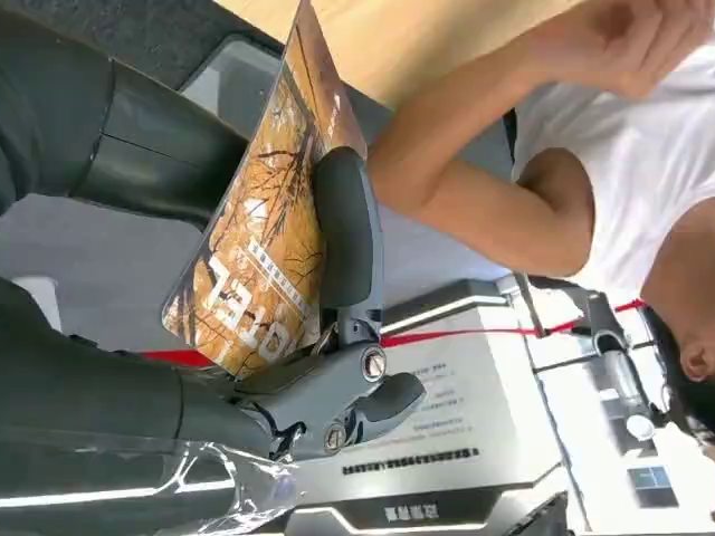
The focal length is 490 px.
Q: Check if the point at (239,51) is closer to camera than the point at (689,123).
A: no
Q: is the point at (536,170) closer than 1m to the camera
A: yes
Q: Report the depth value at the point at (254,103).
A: It's roughly 1.45m from the lens.
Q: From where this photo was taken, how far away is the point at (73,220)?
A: Around 2.10m.
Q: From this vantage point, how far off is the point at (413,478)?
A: That's 5.29m.
